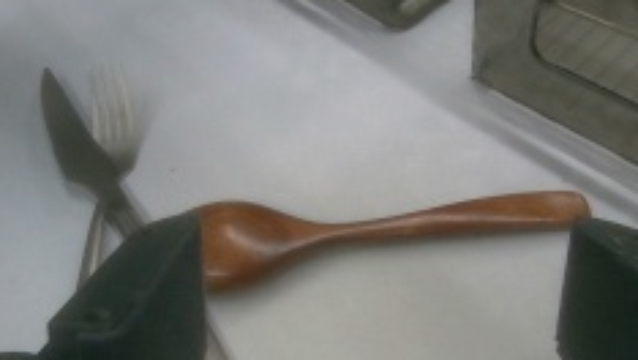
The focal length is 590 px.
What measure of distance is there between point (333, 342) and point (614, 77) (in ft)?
0.586

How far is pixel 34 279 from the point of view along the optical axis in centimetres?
26.6

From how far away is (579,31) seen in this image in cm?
29.8

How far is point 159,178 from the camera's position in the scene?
0.290 metres

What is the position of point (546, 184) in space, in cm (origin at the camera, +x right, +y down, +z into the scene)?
(9.7, 0.2, 25.0)

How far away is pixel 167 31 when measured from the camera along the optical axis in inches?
14.17

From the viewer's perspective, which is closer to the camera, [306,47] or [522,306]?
[522,306]

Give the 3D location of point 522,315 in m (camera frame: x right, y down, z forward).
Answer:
(0.076, 0.050, 0.217)

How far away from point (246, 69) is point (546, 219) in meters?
0.178

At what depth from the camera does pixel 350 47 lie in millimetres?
324

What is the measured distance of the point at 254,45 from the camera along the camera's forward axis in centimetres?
33.8

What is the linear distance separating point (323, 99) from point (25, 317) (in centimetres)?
17.0

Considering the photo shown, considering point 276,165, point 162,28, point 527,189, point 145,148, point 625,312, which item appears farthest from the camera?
point 162,28

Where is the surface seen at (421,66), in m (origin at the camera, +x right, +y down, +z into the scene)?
(0.052, -0.057, 0.306)

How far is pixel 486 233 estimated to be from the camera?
23.9cm

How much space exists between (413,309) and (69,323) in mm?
175

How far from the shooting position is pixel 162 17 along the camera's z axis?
36.9 cm

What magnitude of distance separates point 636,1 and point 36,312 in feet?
0.860

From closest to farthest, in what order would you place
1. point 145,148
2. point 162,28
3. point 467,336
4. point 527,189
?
1. point 467,336
2. point 527,189
3. point 145,148
4. point 162,28

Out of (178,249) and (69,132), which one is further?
(69,132)

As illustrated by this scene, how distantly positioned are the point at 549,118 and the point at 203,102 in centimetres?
17.3

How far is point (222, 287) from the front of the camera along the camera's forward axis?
23.3cm

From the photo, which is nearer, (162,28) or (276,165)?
(276,165)
